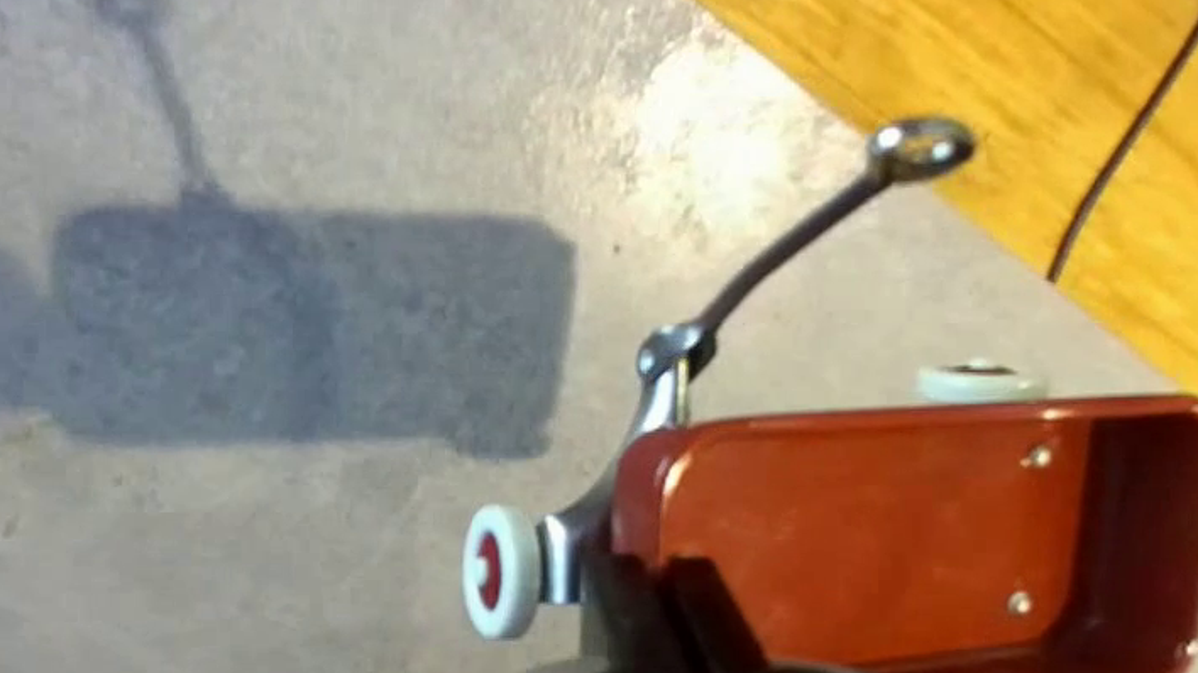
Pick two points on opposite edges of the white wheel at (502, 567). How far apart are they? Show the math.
Actual size ~ 2.2 cm
Edges: (502, 506), (502, 640)
Size in the image = 640 - 506 = 134 px
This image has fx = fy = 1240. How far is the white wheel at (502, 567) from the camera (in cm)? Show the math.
Depth = focal length * actual size / size in the image = 1240 * 2.2 / 134 = 20.4 cm
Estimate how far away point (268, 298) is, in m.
0.275
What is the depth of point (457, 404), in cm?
29.5
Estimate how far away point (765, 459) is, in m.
0.180
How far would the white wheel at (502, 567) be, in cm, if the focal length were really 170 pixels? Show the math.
Depth = focal length * actual size / size in the image = 170 * 2.2 / 134 = 2.8 cm
